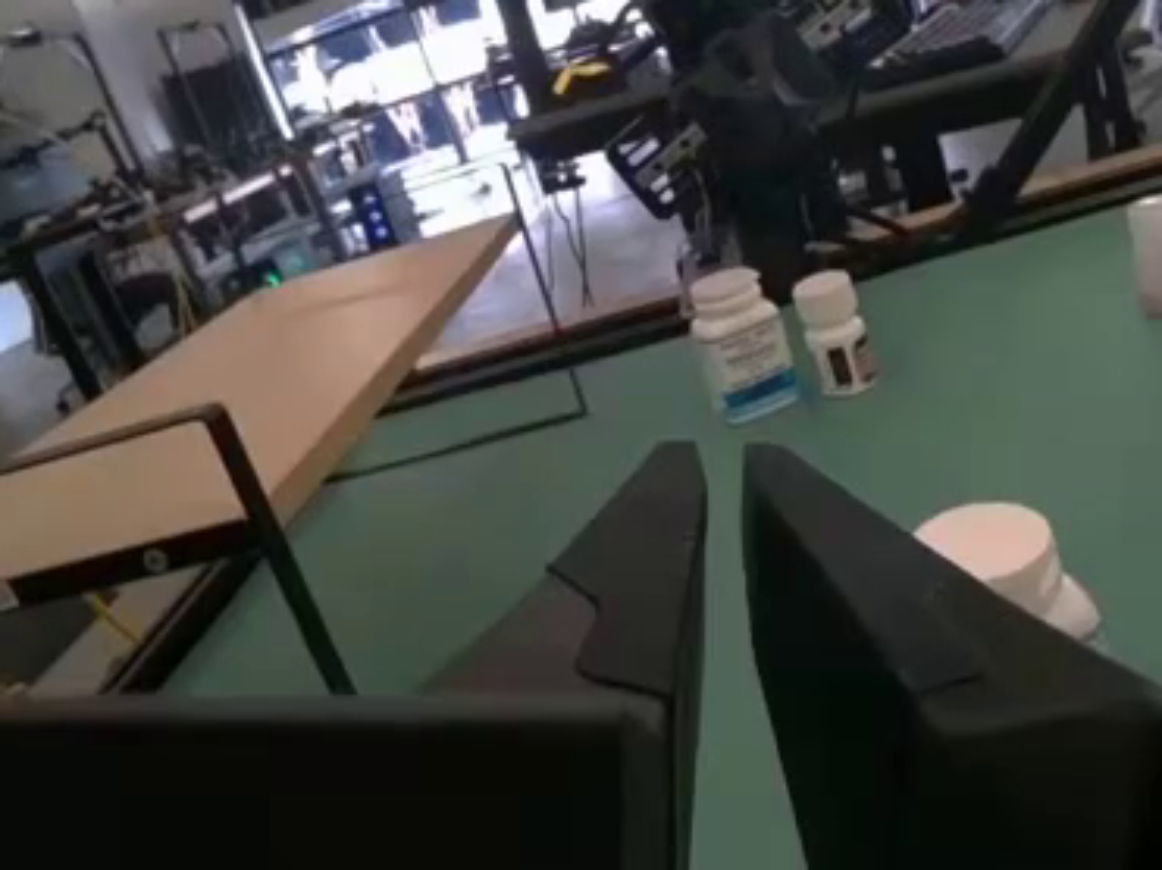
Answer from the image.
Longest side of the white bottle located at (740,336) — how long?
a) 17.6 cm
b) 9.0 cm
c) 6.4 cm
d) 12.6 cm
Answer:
b
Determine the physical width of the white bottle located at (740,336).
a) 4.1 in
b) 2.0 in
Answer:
b
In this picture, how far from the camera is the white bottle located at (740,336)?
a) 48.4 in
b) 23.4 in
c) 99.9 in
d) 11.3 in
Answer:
b
